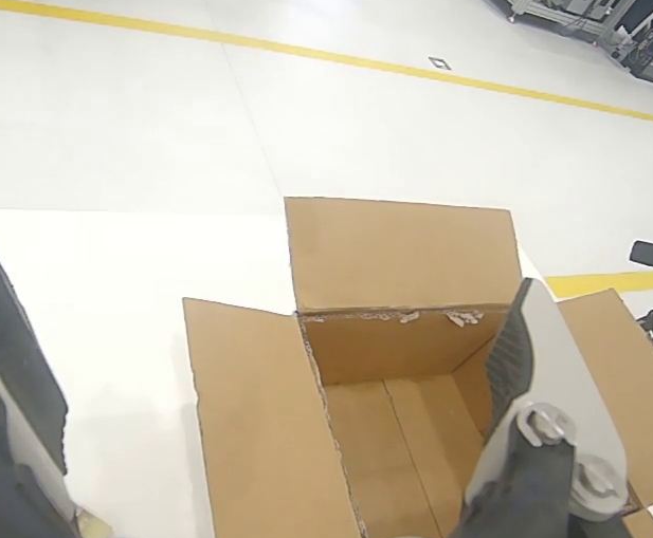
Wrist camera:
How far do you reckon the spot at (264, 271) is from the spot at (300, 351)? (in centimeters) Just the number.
27.7
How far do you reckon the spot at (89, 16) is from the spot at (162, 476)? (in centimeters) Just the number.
213.3
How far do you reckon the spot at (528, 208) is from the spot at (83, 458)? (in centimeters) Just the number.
231.8
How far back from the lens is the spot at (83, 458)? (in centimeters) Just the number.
47.5
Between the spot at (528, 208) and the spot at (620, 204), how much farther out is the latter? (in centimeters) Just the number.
43.5
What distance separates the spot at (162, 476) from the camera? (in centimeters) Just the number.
49.6
